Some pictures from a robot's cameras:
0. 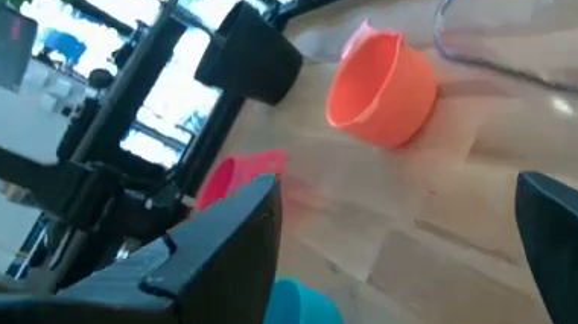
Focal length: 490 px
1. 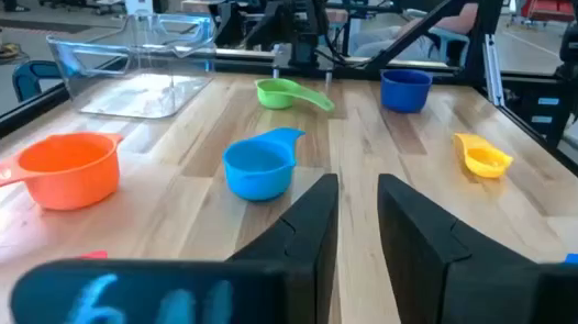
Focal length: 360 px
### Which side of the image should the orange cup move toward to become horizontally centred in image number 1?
right

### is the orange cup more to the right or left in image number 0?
right

